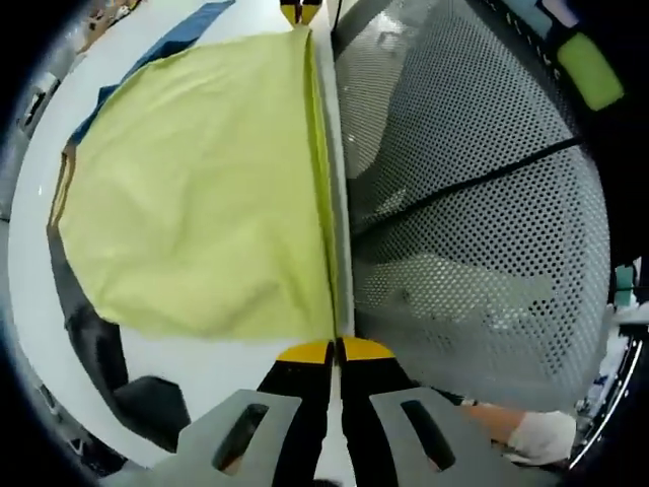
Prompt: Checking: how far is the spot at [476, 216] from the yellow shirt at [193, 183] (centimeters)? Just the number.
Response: 20.7

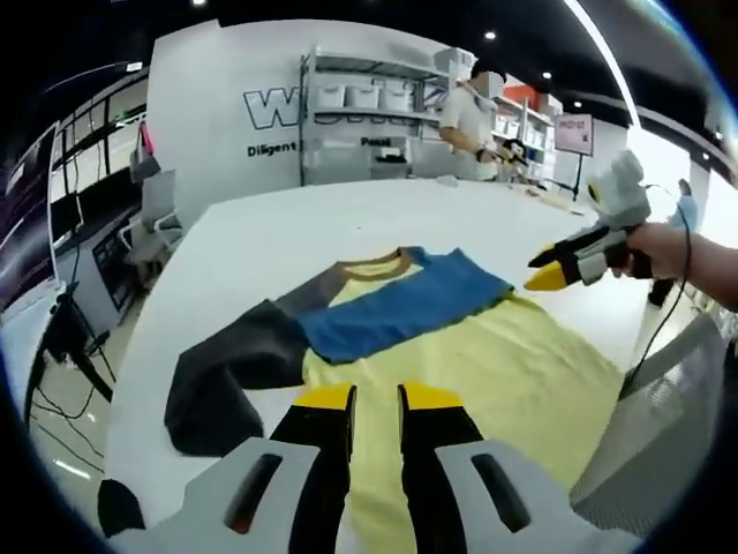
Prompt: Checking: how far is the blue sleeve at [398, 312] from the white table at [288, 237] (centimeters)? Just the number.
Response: 33.7

